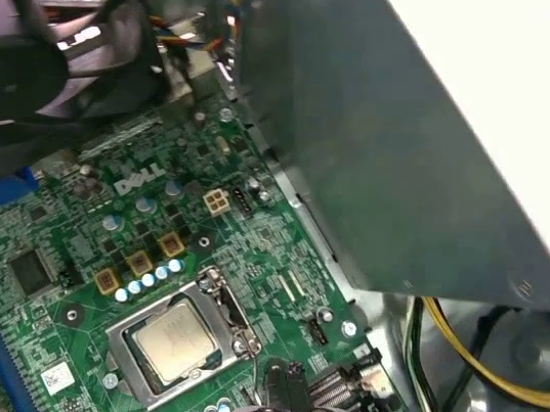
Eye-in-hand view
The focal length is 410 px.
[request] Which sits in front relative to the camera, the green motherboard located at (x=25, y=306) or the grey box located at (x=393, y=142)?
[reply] The grey box
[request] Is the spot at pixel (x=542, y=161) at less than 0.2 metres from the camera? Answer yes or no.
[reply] Yes
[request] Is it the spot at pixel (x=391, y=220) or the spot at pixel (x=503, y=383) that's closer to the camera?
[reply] The spot at pixel (x=391, y=220)
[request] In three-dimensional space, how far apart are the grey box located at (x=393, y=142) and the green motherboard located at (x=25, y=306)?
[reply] 0.192 metres
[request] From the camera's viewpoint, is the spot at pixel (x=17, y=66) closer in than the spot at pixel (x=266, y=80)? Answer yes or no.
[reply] Yes
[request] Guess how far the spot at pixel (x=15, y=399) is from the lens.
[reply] 0.179 metres
